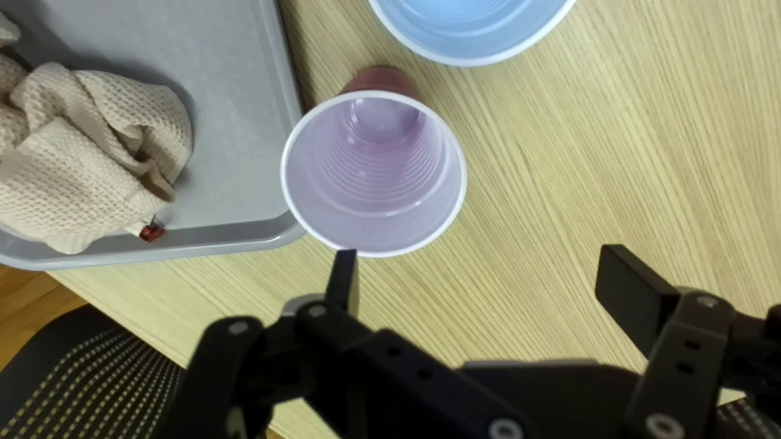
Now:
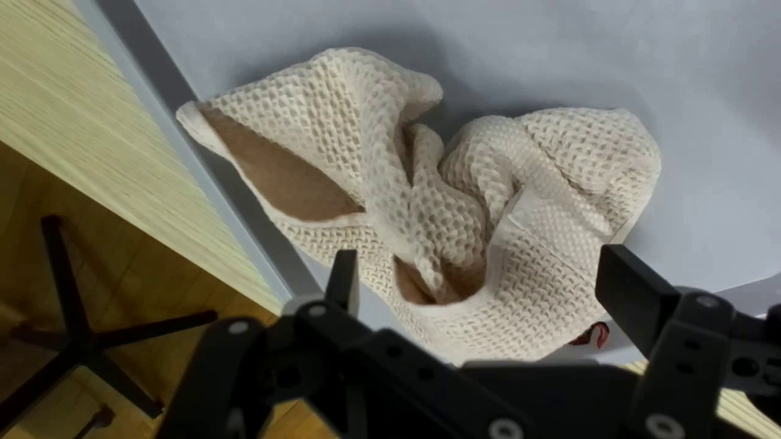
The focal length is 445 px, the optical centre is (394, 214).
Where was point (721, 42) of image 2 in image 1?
[224, 63]
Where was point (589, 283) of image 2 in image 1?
[112, 193]
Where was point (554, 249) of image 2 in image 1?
[80, 165]
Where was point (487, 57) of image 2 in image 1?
[70, 20]
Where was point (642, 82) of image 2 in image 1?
[179, 72]
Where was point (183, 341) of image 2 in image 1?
out of view
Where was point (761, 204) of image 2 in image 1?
[260, 171]
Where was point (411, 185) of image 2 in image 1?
out of view
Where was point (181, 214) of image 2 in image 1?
out of view
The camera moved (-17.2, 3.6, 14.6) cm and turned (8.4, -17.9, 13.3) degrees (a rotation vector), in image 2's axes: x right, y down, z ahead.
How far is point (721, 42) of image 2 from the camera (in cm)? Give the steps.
Match in image 1: (224, 63)
Lens distortion: small
Without the rotation = (224, 63) rotated by (-8.4, 17.9, -13.3) degrees = (353, 164)
Parallax in x = 353 - 721 = -368 px
Pixels from centre = 353 - 394 = -41 px
Depth = (focal length × move right - pixels from centre × move ahead) / parallax = (445 × (-17.2) - (-41) × 14.6) / (-368) = (-7654 - (-598.6)) / (-368) = -7055.4 / (-368) = 19.2 cm
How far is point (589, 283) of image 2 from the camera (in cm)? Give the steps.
Match in image 1: (112, 193)
Lens distortion: small
Without the rotation = (112, 193) rotated by (-8.4, 17.9, -13.3) degrees = (286, 300)
Parallax in x = 286 - 589 = -303 px
Pixels from centre = 286 - 394 = -108 px
Depth = (focal length × move right - pixels from centre × move ahead) / parallax = (445 × (-17.2) - (-108) × 14.6) / (-303) = (-7654 - (-1576.8)) / (-303) = -6077.2 / (-303) = 20.1 cm
